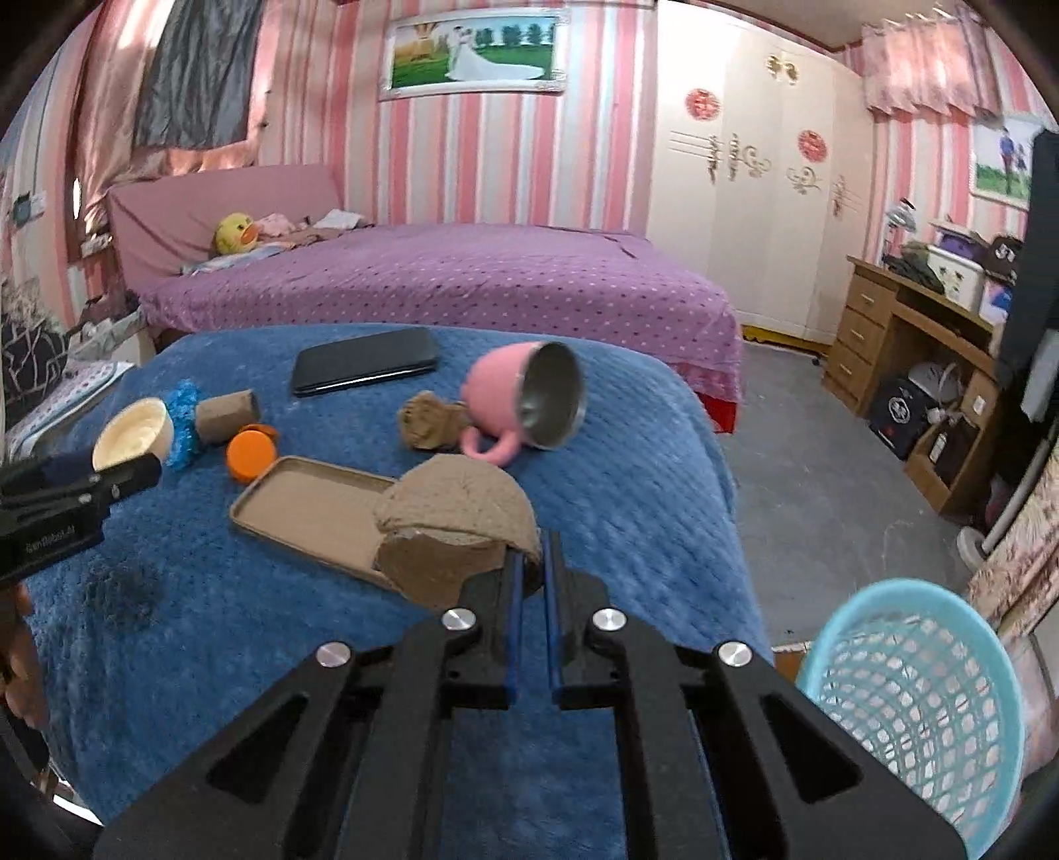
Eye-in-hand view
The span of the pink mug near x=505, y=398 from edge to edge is 92 mm.
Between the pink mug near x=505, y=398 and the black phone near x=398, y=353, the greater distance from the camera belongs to the black phone.
